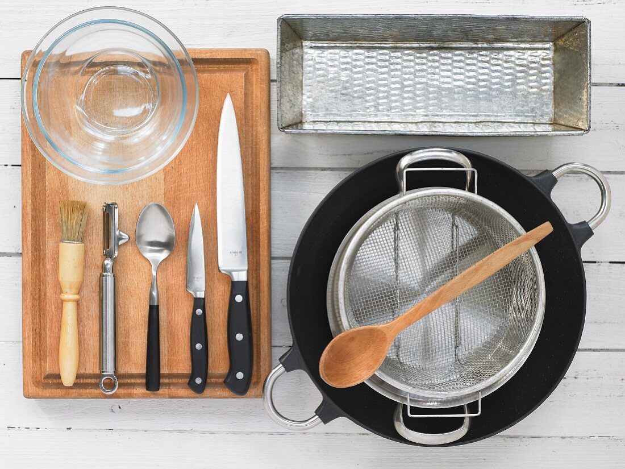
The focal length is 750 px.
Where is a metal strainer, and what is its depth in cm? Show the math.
Position in the image: (423, 267)
Endpoints: (400, 160), (474, 400)
Size in the image = √((474 - 400)² + (400 - 160)²) = 251 px
Physical size ≈ 26.8 cm
Depth = focal length · physical size / size in the image = 750 · 26.8 / 251 = 80.1 cm
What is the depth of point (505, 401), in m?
0.798
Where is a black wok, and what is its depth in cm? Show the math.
Position in the image: (554, 271)
Endpoints: (272, 371), (601, 219)
Size in the image = √((601 - 272)² + (371 - 219)²) = 362 px
Physical size ≈ 38.1 cm
Depth = focal length · physical size / size in the image = 750 · 38.1 / 362 = 78.9 cm
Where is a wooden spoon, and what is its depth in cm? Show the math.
Position in the image: (379, 337)
Endpoints: (323, 377), (549, 225)
Size in the image = √((549 - 323)² + (377 - 225)²) = 272 px
Physical size ≈ 27.1 cm
Depth = focal length · physical size / size in the image = 750 · 27.1 / 272 = 74.7 cm
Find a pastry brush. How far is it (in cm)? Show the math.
Position in the image: (70, 283)
Endpoints: (67, 385), (73, 200)
Size in the image = √((73 - 67)² + (385 - 200)²) = 185 px
Physical size ≈ 19.8 cm
Depth = focal length · physical size / size in the image = 750 · 19.8 / 185 = 80.3 cm
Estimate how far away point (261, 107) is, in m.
0.812
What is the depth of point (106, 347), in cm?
79.9
